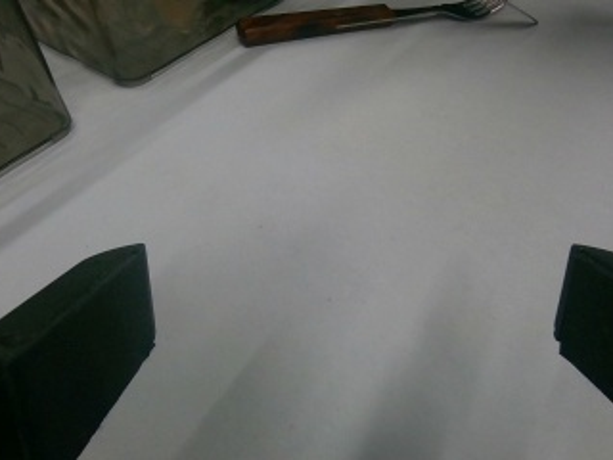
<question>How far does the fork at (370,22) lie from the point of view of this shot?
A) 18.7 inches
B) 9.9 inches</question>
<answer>B</answer>
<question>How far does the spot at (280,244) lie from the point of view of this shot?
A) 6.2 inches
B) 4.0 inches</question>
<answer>A</answer>
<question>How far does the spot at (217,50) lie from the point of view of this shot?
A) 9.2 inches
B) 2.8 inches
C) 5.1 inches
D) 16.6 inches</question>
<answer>A</answer>
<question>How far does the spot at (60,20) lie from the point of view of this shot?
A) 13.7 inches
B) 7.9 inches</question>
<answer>B</answer>
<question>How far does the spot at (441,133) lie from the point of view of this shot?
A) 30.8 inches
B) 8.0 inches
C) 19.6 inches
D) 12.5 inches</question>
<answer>B</answer>
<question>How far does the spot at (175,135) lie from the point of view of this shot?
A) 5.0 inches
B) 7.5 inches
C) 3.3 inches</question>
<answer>B</answer>
